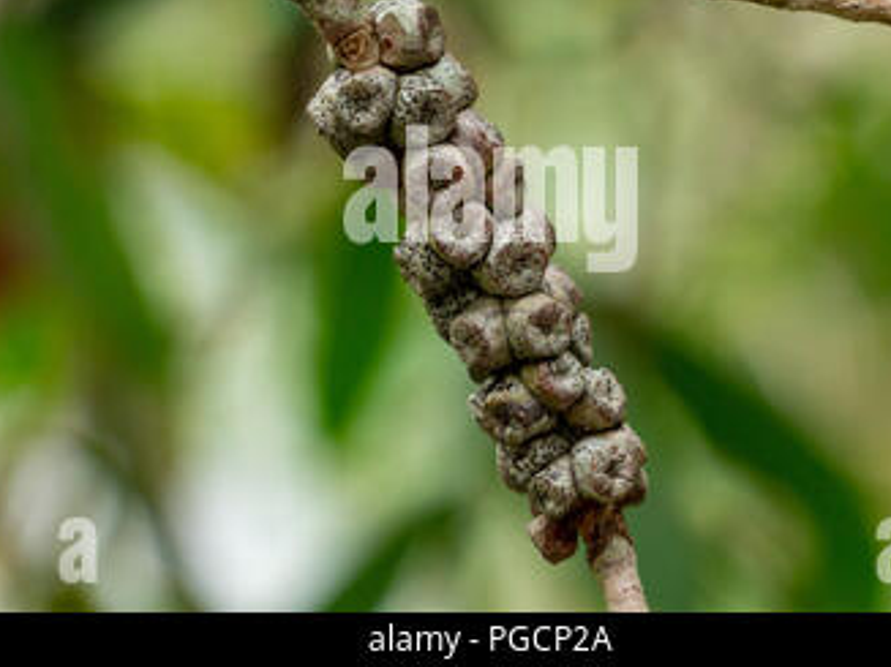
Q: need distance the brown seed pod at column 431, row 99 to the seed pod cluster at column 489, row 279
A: About 1.0 centimetres.
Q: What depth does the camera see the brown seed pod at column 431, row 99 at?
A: Roughly 15.0 centimetres.
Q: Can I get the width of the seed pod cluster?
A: It measures about 0.7 centimetres.
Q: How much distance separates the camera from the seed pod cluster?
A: The depth is 14.7 centimetres.
